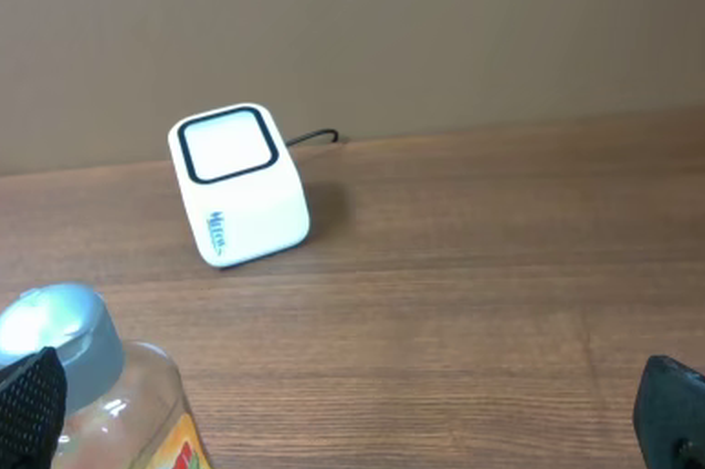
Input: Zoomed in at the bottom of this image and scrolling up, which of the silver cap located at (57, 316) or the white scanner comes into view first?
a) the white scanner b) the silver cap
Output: b)
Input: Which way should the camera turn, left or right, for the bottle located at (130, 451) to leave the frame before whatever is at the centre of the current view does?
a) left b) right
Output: b)
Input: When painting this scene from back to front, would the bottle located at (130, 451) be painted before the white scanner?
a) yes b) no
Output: b)
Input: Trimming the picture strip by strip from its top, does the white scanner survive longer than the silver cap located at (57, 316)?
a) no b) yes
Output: a)
